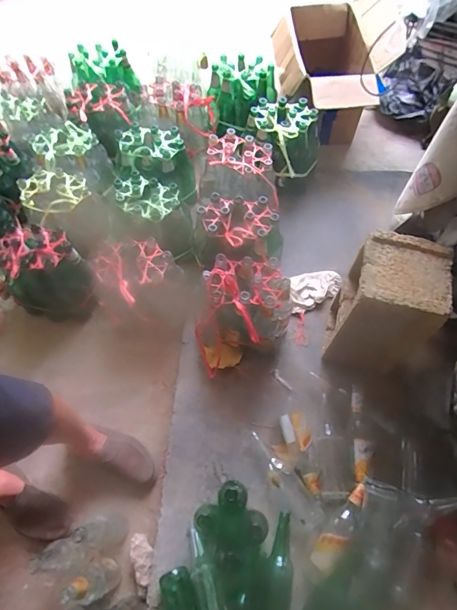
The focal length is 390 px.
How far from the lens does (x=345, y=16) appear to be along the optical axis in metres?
1.559

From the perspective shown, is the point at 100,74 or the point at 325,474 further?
the point at 100,74

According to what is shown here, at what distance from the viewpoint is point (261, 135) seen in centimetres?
128.0

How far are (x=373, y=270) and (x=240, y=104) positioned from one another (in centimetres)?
96.1

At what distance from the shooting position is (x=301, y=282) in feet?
4.177

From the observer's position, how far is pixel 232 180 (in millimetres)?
1266

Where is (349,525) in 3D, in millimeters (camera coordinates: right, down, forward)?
(298, 542, 951)

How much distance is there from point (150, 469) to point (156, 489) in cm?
6.8

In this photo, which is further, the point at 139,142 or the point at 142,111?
the point at 142,111

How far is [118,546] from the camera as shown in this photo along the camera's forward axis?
0.944 m

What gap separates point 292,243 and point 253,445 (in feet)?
2.400

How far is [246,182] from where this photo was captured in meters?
1.243

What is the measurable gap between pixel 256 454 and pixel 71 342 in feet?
2.116

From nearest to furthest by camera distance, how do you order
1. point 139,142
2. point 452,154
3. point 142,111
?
point 452,154
point 139,142
point 142,111

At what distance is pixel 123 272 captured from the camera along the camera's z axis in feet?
3.418

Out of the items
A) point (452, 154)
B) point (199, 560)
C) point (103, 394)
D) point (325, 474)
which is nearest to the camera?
point (452, 154)

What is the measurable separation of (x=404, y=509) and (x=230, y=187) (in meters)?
1.038

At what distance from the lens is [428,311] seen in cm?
78.7

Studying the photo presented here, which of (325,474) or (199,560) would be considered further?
(325,474)

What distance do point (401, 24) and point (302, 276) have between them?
0.716 meters

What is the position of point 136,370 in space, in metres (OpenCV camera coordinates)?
(-0.276, 0.198, 1.168)

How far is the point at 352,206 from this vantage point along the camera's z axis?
1351 millimetres

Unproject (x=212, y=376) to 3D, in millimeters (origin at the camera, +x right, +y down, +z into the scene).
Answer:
(-46, 207, 1120)
